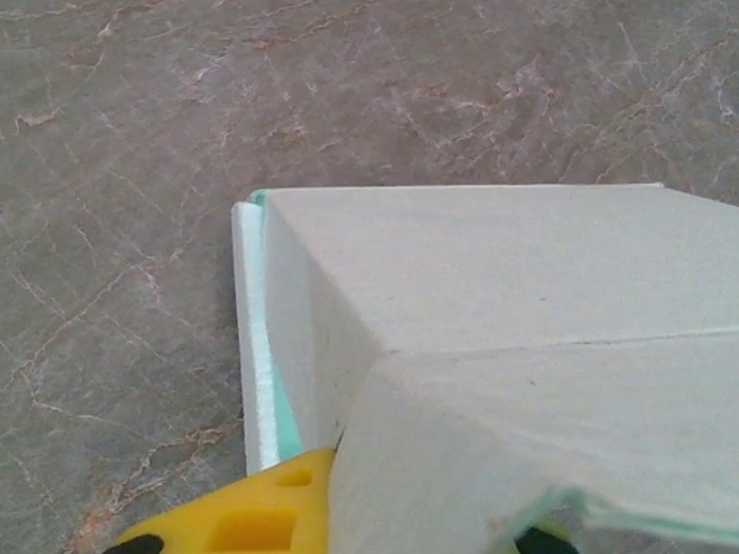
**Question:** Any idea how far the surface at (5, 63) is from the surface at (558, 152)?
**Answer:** Looks like 0.23 m.

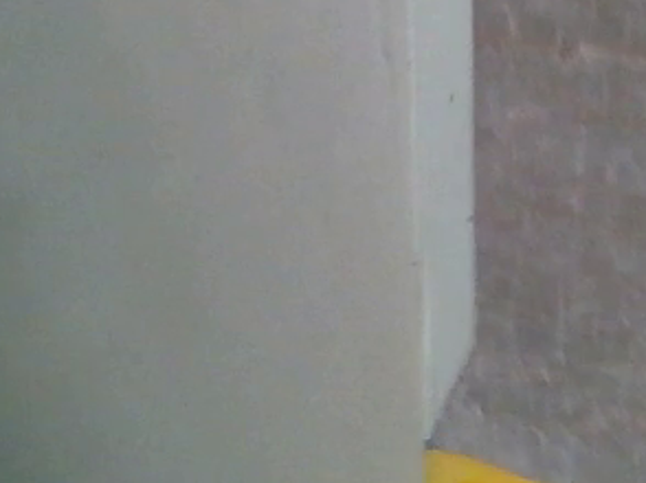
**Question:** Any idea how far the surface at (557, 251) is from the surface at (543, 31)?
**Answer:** Looks like 0.10 m.

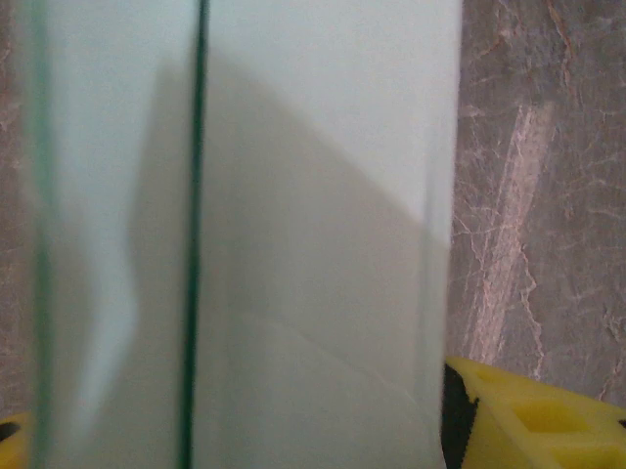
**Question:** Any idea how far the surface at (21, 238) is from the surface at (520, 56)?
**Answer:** Looks like 0.23 m.

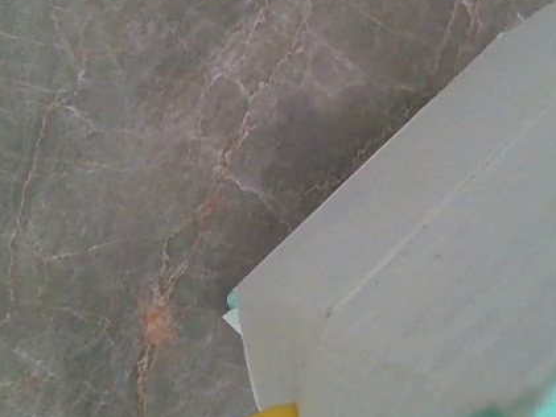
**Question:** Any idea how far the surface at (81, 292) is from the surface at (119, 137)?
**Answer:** Looks like 0.06 m.

